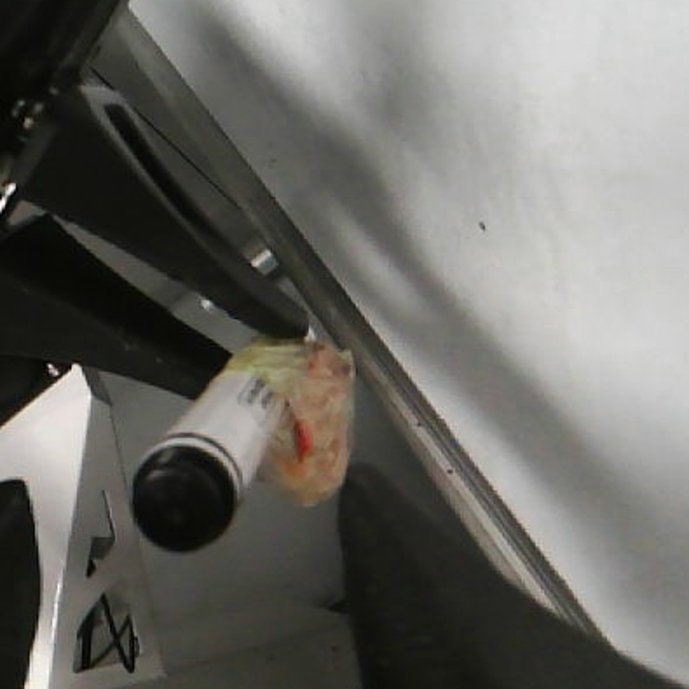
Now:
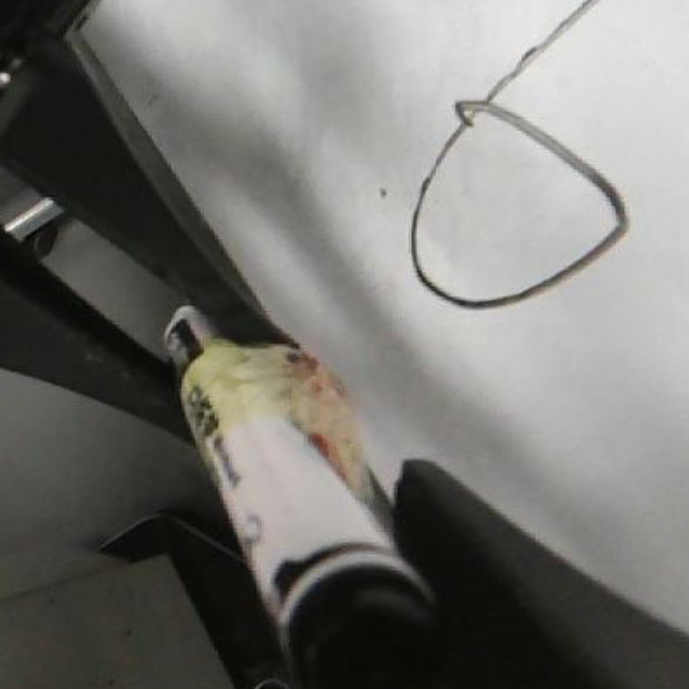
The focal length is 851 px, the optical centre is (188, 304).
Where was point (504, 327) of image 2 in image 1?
[621, 355]
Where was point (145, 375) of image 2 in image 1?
moved
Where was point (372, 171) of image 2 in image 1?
[470, 206]
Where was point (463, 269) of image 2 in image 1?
[571, 296]
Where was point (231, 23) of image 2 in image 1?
[327, 78]
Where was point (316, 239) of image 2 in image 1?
[430, 280]
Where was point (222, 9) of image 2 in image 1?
[318, 66]
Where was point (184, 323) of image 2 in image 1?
moved
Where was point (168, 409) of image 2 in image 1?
moved
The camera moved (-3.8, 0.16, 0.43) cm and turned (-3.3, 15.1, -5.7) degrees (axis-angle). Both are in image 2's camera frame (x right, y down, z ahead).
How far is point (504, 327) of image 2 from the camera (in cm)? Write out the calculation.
In image 1: (621, 355)
Lens distortion: small
With the camera's turn undone = (621, 355) rotated by (3.3, -15.1, 5.7) degrees = (362, 332)
Shift in x = 362 - 504 = -142 px
Pixels from centre = 362 - 188 = 174 px
Depth = (focal length * move right - pixels from centre * move ahead) / shift = (851 * (-3.8) - 174 * 0.43) / (-142) = (-3233.8 - 74.82) / (-142) = -3308.62 / (-142) = 23.3 cm
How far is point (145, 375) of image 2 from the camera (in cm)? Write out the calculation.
In image 1: it moved, so can't triangulate
Depth by eye ~ 16.0 cm
